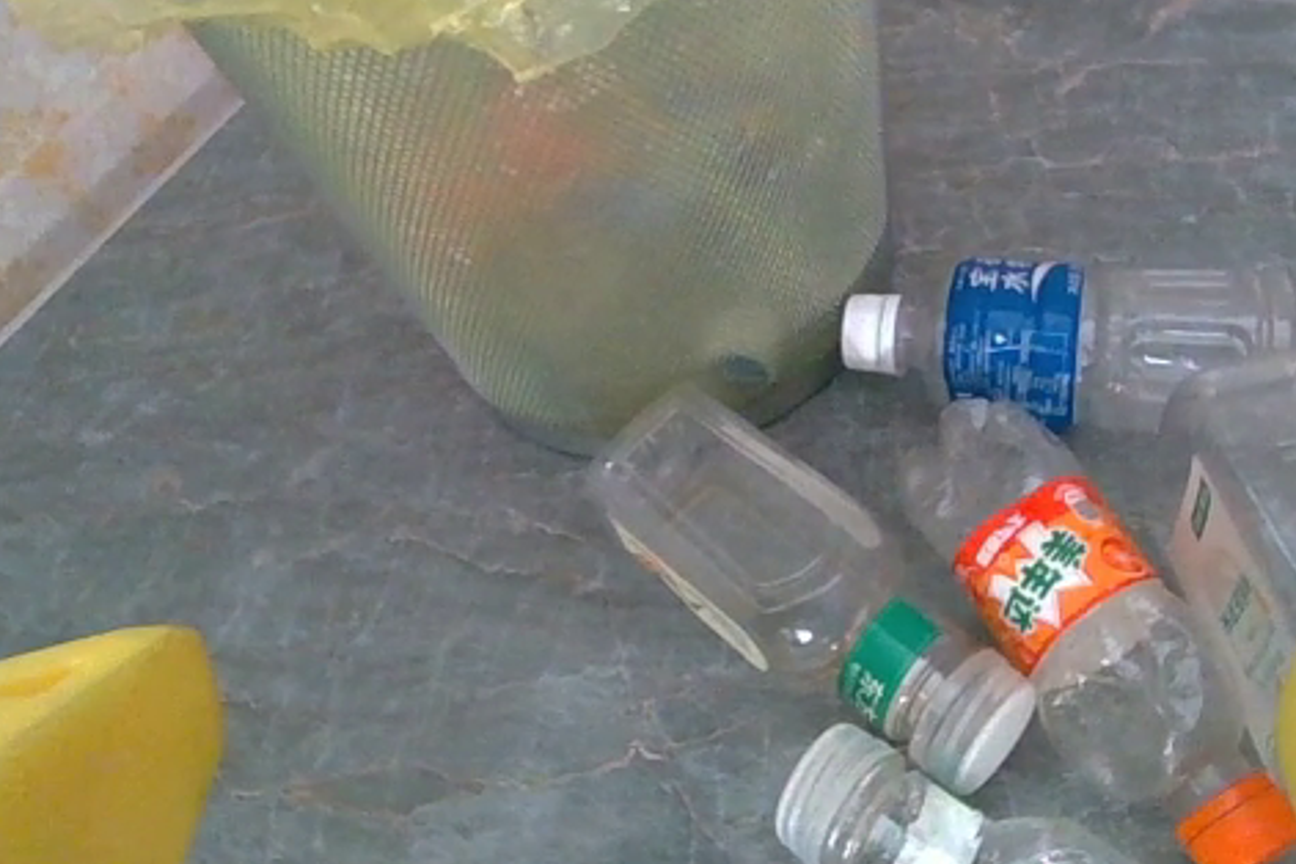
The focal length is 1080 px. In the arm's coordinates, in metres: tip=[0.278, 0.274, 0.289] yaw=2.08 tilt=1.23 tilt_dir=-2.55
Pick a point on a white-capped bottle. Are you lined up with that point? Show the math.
White-capped bottle: pixel (1080, 342)
Spot straight below the gripper: below the picture
Offset right in the picture: about 0.070 m
Offset up in the picture: about 0.205 m
Picture right, in the arm's axes = (cos(yaw), sin(yaw)) = (cos(2.08), sin(2.08)) = (-0.487, 0.873)
Picture up, in the arm's axes = (-sin(yaw), cos(yaw)) = (-0.873, -0.487)
Move = offset right * picture right + offset up * picture up = 0.070 * (-0.487, 0.873) + 0.205 * (-0.873, -0.487) = (-0.213, -0.039) m
New position = tip + move = (0.278, 0.274) + (-0.213, -0.039) = (0.065, 0.235) m
Length of the move = sqrt((-0.213)^2 + (-0.039)^2) = 0.217 m
Lined up (within 0.02 m)? 0.217 >= 0.02, so no
